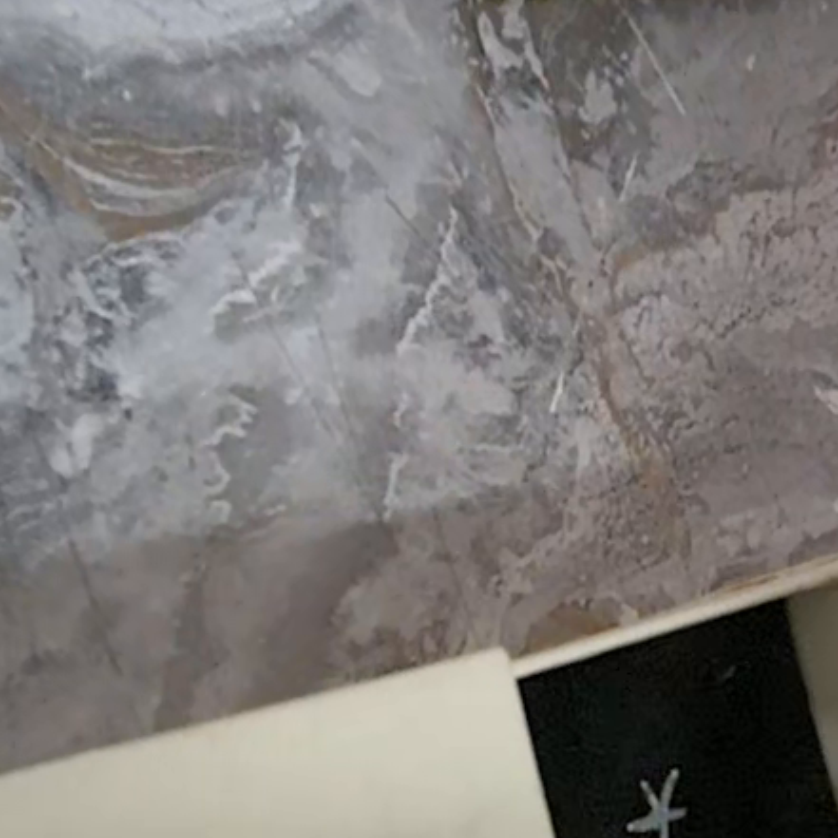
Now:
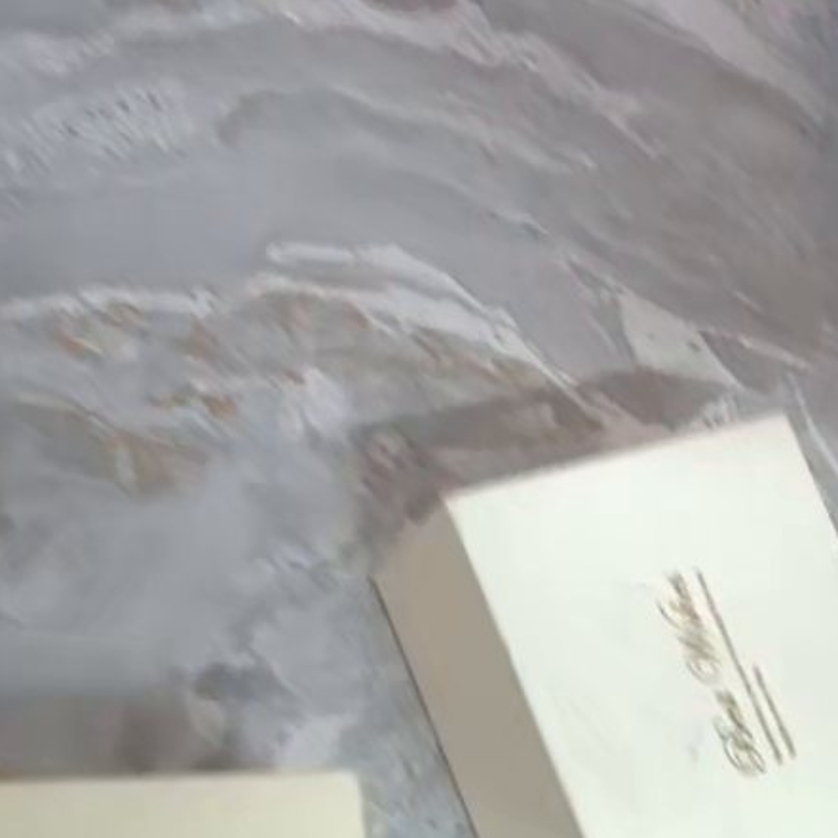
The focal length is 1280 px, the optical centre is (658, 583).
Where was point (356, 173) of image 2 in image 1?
out of view
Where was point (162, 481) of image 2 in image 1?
out of view
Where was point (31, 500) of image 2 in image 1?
out of view
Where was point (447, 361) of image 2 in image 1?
out of view
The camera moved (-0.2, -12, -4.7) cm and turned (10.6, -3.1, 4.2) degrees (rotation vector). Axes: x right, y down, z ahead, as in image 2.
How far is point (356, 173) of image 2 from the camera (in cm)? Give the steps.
Same point in image 1: out of view, so can't triangulate
Depth: about 28.8 cm
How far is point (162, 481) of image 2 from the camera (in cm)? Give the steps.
Same point in image 1: out of view, so can't triangulate
Depth: about 23.8 cm
